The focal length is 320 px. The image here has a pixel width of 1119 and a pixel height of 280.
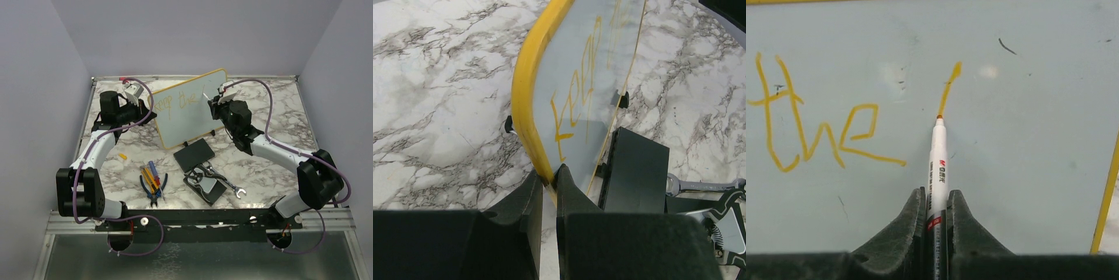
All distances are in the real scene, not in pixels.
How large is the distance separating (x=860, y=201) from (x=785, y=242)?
0.233 ft

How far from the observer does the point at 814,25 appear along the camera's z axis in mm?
178

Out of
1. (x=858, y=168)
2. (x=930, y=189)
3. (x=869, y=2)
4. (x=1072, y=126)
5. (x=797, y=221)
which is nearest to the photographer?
(x=930, y=189)

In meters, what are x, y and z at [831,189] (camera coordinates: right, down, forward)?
(-0.070, 0.034, 0.225)

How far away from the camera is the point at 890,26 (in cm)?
17.7

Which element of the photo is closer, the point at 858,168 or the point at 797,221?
the point at 858,168

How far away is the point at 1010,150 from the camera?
0.20 m

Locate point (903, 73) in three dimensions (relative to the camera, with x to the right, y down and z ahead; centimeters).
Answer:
(-1.7, -3.8, 18.7)

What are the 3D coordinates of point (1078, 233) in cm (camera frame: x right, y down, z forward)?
(10.9, 7.0, 22.9)

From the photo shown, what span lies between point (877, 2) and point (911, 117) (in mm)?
66

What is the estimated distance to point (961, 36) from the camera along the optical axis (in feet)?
0.58

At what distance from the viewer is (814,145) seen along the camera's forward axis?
0.21m

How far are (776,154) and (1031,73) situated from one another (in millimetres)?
168

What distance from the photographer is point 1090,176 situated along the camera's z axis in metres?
0.21

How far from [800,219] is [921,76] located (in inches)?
5.45

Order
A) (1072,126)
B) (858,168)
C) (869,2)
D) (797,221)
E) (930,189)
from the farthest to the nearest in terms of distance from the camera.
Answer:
(797,221) > (858,168) > (1072,126) > (869,2) > (930,189)

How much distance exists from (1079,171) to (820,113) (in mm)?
169

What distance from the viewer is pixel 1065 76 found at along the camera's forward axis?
181mm

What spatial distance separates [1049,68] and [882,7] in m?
0.10

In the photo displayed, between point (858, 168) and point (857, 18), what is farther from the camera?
point (858, 168)

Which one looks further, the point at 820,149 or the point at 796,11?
the point at 820,149

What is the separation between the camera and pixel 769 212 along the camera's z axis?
0.23 meters

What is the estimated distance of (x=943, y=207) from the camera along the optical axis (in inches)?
5.01
